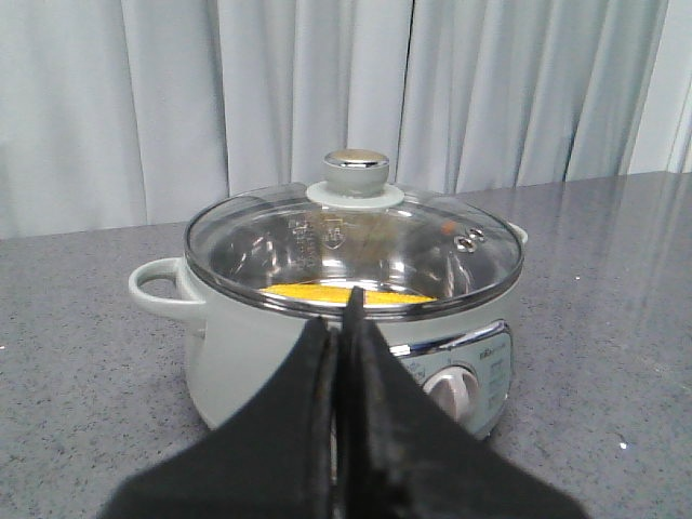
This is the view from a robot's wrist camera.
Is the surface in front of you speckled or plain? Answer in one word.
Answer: Speckled
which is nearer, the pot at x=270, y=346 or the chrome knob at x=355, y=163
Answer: the pot
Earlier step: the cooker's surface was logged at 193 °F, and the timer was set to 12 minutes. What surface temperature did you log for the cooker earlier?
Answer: 193 °F
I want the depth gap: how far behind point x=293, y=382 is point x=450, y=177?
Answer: 83.9 cm
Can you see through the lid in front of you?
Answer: Yes, the lid is see-through.
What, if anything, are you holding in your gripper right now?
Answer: Nothing that can be seen
